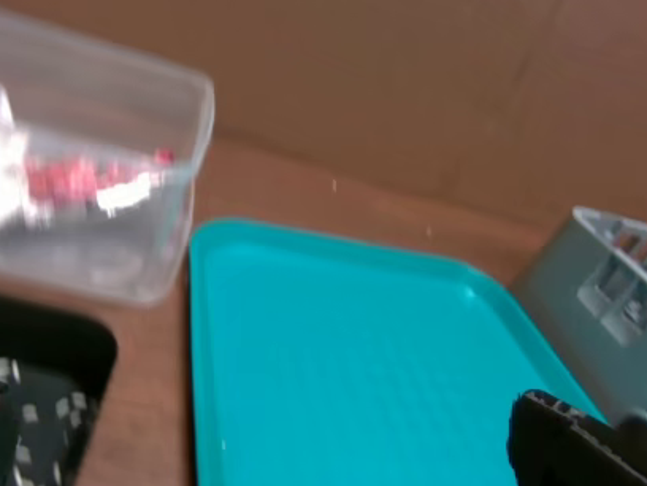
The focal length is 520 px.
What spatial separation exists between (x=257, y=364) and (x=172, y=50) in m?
0.366

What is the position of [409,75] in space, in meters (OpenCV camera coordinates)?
(0.094, -0.186, 0.580)

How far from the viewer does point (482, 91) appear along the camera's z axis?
602mm

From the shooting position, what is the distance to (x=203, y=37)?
1.721ft

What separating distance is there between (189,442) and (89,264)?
123mm

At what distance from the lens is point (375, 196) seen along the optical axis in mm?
614

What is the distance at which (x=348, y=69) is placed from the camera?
1.854ft

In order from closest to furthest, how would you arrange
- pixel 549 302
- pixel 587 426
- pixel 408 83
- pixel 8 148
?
pixel 587 426 < pixel 8 148 < pixel 549 302 < pixel 408 83

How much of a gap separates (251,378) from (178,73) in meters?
0.247

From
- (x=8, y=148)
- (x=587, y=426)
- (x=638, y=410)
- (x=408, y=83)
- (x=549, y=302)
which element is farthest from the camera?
(x=408, y=83)

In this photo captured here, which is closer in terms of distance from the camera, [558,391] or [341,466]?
[341,466]

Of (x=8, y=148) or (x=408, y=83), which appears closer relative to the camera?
(x=8, y=148)

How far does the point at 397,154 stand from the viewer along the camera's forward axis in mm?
632

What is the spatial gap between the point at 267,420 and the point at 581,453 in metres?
0.237

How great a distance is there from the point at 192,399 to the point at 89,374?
0.059m

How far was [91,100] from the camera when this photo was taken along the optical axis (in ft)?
1.330

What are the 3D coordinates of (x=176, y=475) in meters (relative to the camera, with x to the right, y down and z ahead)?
(-0.072, 0.114, 0.248)

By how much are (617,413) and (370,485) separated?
0.766ft

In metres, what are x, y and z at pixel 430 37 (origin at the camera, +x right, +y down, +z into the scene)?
(0.113, -0.220, 0.560)

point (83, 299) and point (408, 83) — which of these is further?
point (408, 83)

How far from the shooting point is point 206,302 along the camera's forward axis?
352mm

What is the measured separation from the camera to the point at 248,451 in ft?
0.900

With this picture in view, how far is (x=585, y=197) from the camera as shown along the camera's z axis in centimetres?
70.5
